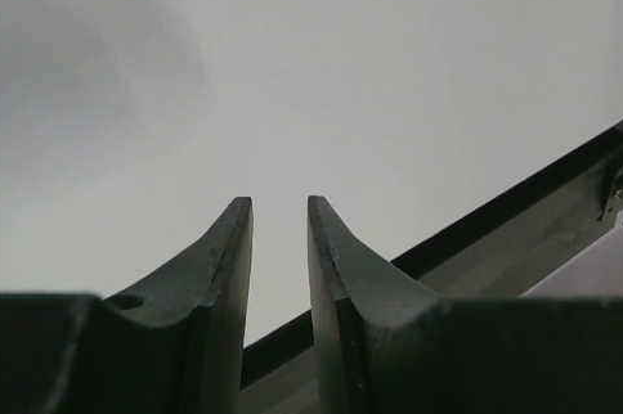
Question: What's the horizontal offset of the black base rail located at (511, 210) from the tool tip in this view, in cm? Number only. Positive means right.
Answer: +18

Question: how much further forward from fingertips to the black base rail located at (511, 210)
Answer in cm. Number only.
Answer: 13

